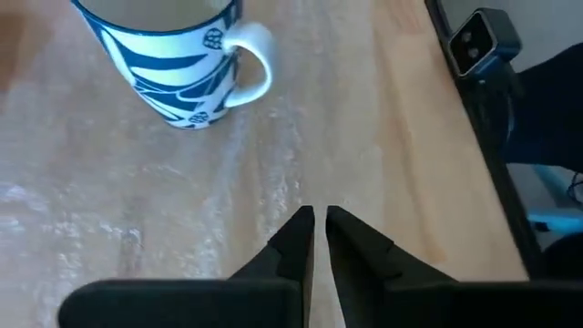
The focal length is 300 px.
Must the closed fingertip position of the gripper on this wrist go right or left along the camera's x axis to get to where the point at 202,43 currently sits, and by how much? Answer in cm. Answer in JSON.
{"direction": "left", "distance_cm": 5.9}

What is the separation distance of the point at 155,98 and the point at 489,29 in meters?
0.275

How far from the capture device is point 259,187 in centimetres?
22.6

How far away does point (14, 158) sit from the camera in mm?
210

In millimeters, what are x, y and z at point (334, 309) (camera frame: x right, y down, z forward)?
(28, 97, 202)

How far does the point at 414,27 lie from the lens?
0.312 meters

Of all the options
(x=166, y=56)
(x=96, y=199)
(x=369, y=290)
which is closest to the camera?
(x=369, y=290)

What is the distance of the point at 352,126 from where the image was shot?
257 mm

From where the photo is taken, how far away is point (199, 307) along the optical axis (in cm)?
3.5

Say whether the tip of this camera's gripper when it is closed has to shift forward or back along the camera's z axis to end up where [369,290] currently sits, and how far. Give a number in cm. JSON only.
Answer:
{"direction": "back", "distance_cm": 4.6}

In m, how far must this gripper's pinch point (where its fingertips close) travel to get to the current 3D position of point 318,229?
0.114

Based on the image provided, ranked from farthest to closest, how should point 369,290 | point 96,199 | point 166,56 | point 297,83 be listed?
point 297,83 → point 96,199 → point 166,56 → point 369,290

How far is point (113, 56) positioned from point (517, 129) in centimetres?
32.2

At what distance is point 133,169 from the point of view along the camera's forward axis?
218mm

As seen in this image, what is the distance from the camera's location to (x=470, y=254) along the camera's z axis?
0.228 m

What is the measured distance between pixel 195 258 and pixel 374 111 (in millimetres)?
191

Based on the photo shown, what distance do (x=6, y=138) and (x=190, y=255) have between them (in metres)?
0.163

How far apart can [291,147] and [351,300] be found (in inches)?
6.84

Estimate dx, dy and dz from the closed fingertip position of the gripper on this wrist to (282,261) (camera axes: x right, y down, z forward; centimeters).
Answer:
(-1.3, 0.1, -4.5)

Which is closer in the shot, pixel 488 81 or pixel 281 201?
pixel 281 201

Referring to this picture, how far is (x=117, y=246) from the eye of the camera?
0.648 feet

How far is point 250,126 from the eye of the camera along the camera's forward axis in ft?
0.800

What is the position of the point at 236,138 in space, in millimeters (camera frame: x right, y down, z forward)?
(-46, -23, 238)

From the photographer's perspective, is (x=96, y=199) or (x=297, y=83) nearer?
(x=96, y=199)

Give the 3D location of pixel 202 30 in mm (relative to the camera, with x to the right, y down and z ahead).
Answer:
(-46, -70, 149)

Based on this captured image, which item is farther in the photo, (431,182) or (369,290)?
(431,182)

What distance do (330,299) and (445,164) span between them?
0.496 ft
